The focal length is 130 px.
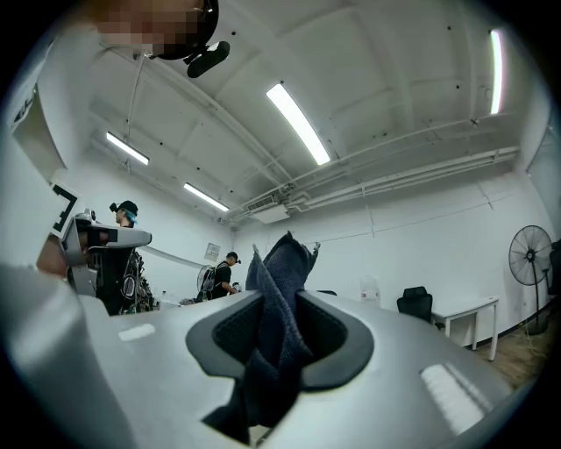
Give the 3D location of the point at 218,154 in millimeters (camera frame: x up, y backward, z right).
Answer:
(1503, -2499, -1357)

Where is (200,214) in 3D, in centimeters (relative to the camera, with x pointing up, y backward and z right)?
(32.5, -393.0, -267.0)

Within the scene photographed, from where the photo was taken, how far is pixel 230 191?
3541 mm

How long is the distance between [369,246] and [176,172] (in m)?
4.697

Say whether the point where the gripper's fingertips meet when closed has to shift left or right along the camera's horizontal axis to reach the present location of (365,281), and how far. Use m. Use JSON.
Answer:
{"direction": "right", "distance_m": 1.256}

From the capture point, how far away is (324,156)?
5.576 ft

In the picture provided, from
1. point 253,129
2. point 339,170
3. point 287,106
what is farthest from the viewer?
point 339,170

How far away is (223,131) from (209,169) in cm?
121.8

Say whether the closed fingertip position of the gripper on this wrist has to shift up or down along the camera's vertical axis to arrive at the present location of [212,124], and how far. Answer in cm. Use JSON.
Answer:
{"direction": "up", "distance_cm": 176.4}

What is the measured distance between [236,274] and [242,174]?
3.036 meters

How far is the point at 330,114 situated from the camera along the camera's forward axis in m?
1.799

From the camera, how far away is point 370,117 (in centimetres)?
169.2

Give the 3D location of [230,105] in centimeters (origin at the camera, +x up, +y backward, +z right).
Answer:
(199.9, -169.0, -86.6)

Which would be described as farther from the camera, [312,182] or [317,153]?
[312,182]

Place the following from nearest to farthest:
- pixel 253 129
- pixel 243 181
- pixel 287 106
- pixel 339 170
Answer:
pixel 287 106 < pixel 253 129 < pixel 339 170 < pixel 243 181

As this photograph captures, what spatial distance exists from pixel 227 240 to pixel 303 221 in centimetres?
297.6

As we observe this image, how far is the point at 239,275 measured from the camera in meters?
3.837

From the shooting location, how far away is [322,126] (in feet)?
6.605

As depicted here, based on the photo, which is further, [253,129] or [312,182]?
[312,182]

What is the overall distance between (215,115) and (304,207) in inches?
99.57

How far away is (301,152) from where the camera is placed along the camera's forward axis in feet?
8.044

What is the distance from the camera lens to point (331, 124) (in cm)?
196.0

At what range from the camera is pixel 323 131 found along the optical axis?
2.085m

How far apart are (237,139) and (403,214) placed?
10.909 feet

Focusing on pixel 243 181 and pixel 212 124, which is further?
pixel 243 181

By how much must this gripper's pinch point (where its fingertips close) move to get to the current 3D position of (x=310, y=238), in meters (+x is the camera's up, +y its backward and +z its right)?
(-0.282, -2.846, 0.672)

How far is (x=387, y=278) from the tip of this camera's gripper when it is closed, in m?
2.425
